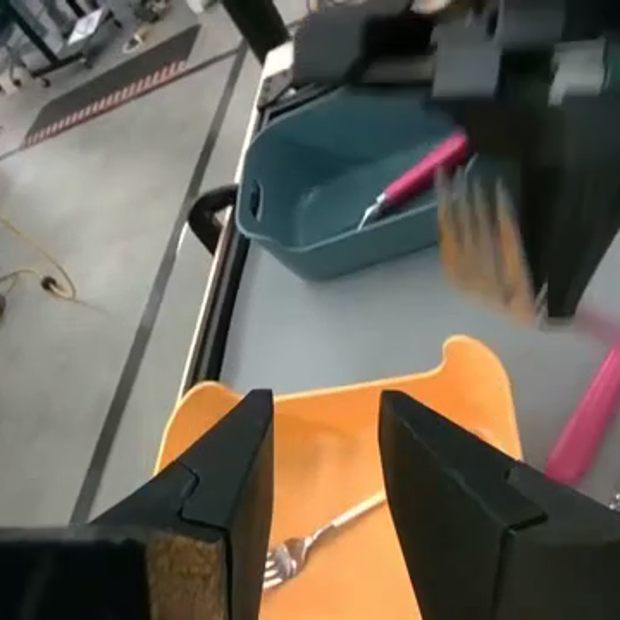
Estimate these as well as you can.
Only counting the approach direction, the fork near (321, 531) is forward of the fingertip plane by 18 centimetres.
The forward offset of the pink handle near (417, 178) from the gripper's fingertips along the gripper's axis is 38 centimetres.
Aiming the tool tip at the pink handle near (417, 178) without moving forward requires 10 centimetres to the right and 0 centimetres up.
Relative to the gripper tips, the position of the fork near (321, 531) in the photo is lower.
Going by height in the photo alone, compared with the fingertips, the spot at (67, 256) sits higher.
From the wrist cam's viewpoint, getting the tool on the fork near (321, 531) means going down.
